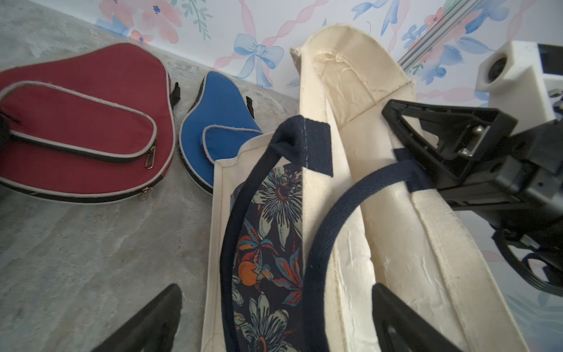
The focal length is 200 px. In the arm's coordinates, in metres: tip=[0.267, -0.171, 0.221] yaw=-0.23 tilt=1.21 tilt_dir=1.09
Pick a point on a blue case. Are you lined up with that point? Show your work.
Blue case: pixel (219, 122)
Where the gripper would land if it went straight down: (183, 323)
Offset right in the picture ~ -0.026 m (as if seen from straight overhead; perspective puts the point's pixel right of the landing spot)
Offset up in the picture ~ 0.290 m
Picture right, in the arm's axes = (cos(yaw), sin(yaw)) = (cos(-0.23), sin(-0.23)) = (0.974, -0.228)
Picture up, in the arm's axes = (-sin(yaw), cos(yaw)) = (0.228, 0.974)
Move = offset right * picture right + offset up * picture up = -0.026 * (0.974, -0.228) + 0.290 * (0.228, 0.974) = (0.041, 0.288) m
New position = tip + move = (0.267, -0.171) + (0.041, 0.288) = (0.308, 0.117) m
Distance to move = sqrt(0.041**2 + 0.288**2) = 0.291 m
Lined up (within 0.02 m)? 0.291 >= 0.02, so no
